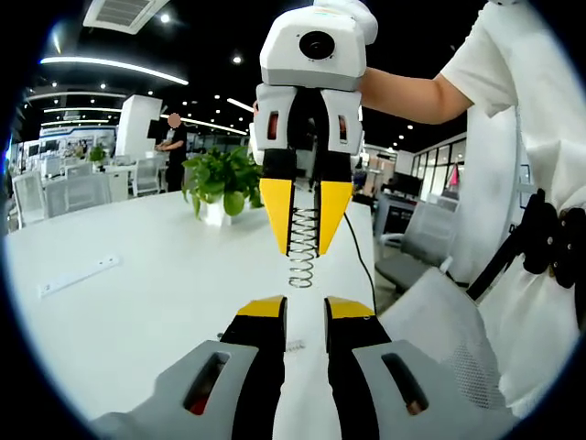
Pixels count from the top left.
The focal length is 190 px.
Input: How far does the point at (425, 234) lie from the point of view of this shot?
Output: Around 1.48 m.
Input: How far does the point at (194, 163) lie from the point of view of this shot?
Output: Around 0.66 m.
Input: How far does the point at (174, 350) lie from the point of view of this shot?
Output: Around 0.19 m.
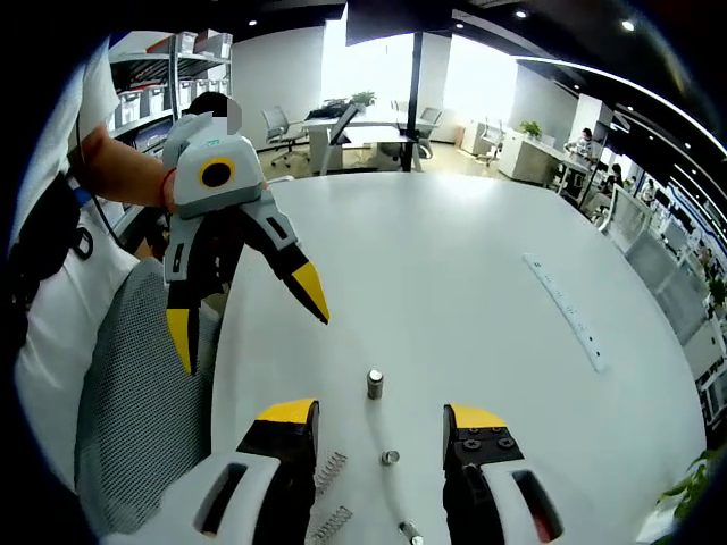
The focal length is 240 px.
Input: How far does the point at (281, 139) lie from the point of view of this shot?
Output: Around 2.53 m.
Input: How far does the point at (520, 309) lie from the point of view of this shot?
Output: Around 0.34 m.
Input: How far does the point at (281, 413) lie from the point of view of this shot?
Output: Around 0.09 m.
